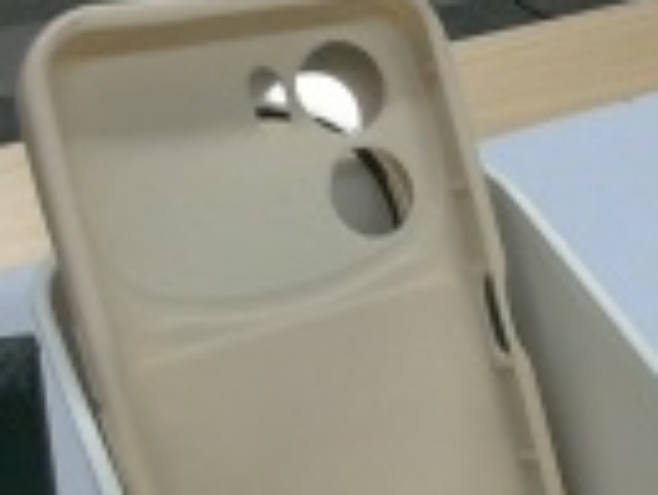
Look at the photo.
- Which would the camera see as farther away: the spot at pixel 99,456 or the spot at pixel 584,344?
- the spot at pixel 584,344
- If I'm looking through this camera, how far away is the phone case at pixel 354,461?
- around 21.1 cm
- How far is the spot at pixel 410,466 from me, looking through this camera?
- around 21.5 cm
- Give an estimate of the distance between the spot at pixel 589,288 and the phone case at pixel 354,461.
- around 5.5 cm
